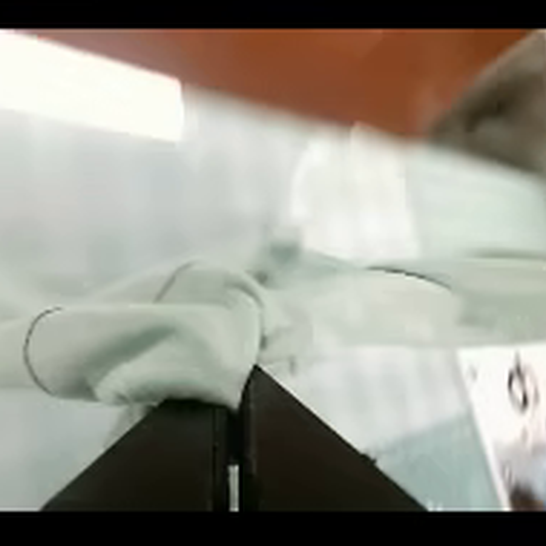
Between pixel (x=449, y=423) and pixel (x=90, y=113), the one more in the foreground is pixel (x=90, y=113).
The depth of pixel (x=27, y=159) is 562 mm.
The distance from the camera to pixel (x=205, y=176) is 707 mm.
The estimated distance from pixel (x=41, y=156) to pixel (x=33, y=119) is 35 mm.
